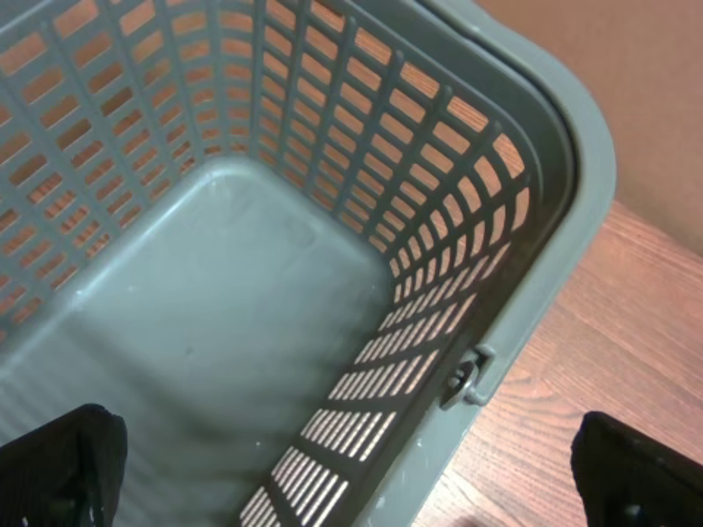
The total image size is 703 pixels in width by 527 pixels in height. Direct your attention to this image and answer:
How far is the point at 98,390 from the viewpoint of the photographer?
38.9 centimetres

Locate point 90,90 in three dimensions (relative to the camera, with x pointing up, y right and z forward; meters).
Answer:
(0.107, -0.160, 0.288)

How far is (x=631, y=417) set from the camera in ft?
1.60

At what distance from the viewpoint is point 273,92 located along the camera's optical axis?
37.8 cm

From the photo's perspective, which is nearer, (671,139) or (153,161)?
(153,161)

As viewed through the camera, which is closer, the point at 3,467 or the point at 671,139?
the point at 3,467

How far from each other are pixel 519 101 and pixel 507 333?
126 millimetres

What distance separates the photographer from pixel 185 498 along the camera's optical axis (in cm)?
37.7

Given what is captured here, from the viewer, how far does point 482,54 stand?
0.24 metres

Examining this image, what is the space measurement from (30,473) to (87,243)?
36.0cm

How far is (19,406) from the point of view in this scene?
374 mm

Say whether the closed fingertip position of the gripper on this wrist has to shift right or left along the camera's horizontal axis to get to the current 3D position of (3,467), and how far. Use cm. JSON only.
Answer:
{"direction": "left", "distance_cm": 4.7}

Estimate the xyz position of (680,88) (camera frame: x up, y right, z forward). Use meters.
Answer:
(0.168, 0.316, 0.457)

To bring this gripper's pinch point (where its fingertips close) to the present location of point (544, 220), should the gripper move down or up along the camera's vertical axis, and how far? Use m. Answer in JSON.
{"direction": "up", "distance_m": 0.055}

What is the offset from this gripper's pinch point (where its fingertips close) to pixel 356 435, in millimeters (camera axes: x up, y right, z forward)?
(-58, 5, 159)

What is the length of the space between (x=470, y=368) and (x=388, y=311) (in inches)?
10.42

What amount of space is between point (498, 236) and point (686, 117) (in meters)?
0.31

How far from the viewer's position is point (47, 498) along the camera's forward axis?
7.6cm

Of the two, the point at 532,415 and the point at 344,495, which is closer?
the point at 344,495

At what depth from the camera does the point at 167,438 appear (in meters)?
0.39

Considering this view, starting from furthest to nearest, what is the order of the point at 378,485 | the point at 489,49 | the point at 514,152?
the point at 514,152, the point at 489,49, the point at 378,485

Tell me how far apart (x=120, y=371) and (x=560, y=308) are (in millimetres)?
440

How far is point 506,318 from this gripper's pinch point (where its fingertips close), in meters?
0.11

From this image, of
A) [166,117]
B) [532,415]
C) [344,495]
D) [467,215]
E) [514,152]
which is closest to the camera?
[344,495]

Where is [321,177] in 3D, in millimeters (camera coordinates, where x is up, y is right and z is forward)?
(77, -27, 427)

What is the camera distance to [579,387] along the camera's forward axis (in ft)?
1.61

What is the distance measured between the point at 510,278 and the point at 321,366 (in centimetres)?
25.2
